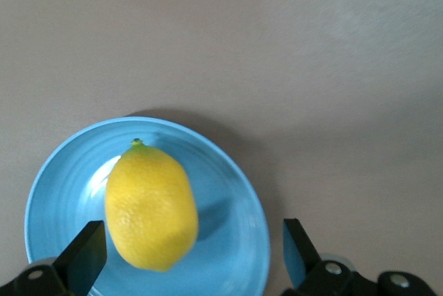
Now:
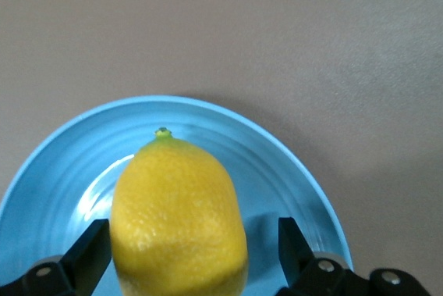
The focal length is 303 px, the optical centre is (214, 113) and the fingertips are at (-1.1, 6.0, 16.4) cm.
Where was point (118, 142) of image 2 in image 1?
[108, 147]
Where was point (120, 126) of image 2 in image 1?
[108, 137]
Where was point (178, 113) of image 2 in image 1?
[148, 126]
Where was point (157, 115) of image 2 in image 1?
[133, 127]
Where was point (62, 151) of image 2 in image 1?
[69, 153]
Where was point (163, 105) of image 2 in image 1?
[137, 122]
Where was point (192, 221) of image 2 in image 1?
[154, 204]
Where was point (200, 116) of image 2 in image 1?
[164, 127]
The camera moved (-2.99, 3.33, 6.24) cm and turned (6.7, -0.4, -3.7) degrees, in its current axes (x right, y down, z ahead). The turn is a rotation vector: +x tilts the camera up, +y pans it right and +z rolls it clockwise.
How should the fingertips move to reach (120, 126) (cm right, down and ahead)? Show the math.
Match in image 1: (108, 137)
Lens distortion: small
Corrected for the turn = (108, 137) rotated by (-6.7, 0.4, 3.7) degrees = (106, 166)
Parallax in y = 166 - 126 = 40 px
Pixels from centre = 166 - 113 = 53 px
Depth = (focal length * move down - pixels from centre * move ahead) / parallax = (303 * 3.33 - 53 * 6.24) / 40 = (1008.99 - 330.72) / 40 = 678.27 / 40 = 17.0 cm
Right of the camera = (x - centre x) * depth / focal length = (120 - 214) * 17.0 / 303 = -5.3 cm
Down from the camera = (y - centre y) * depth / focal length = (126 - 113) * 17.0 / 303 = 0.7 cm
Offset = (right, down, depth) - fingertips = (-5.3, 0.7, 17.0) - (-1.1, 6.0, 16.4) = (-4.2, -5.3, 0.6) cm
Is that point where the fingertips would close? no
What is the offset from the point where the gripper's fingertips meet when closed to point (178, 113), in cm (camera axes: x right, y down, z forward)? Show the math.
Match in image 1: (148, 126)
Lens distortion: small
Corrected for the turn = (148, 126) rotated by (-6.7, 0.4, 3.7) degrees = (148, 157)
Parallax in y = 157 - 113 = 44 px
Pixels from centre = 157 - 113 = 44 px
Depth = (focal length * move down - pixels from centre * move ahead) / parallax = (303 * 3.33 - 44 * 6.24) / 44 = (1008.99 - 274.56) / 44 = 734.43 / 44 = 16.7 cm
Right of the camera = (x - centre x) * depth / focal length = (178 - 214) * 16.7 / 303 = -2.0 cm
Down from the camera = (y - centre y) * depth / focal length = (113 - 113) * 16.7 / 303 = 0.0 cm
Offset = (right, down, depth) - fingertips = (-2.0, 0.0, 16.7) - (-1.1, 6.0, 16.4) = (-0.9, -6.0, 0.3) cm
Is that point where the fingertips would close? no
